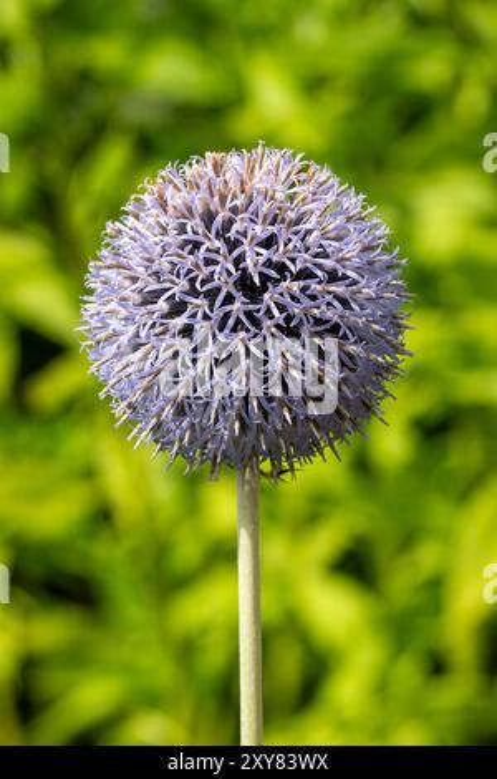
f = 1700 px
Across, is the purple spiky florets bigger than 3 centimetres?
Yep
